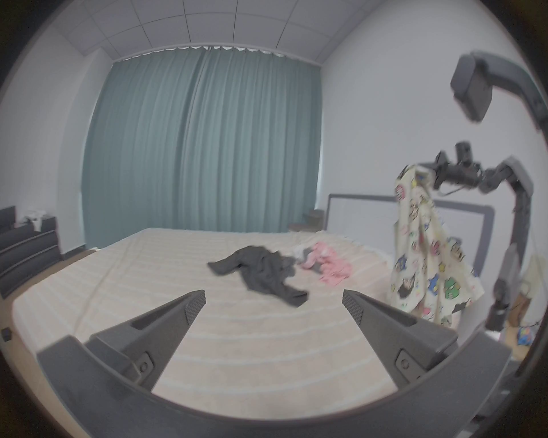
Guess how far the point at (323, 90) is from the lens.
Roughly 1666 mm.
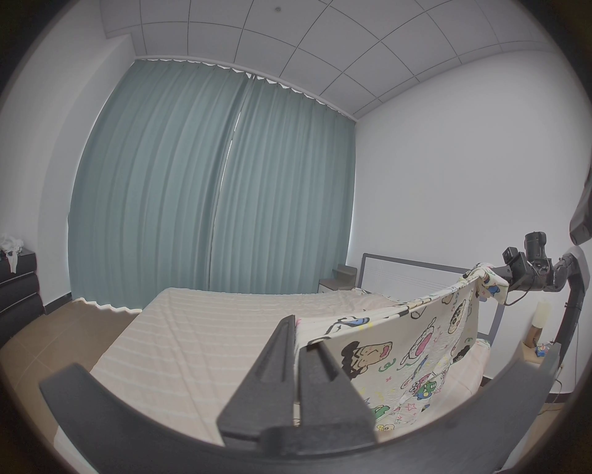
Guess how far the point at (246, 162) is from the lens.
Roughly 1507 mm.
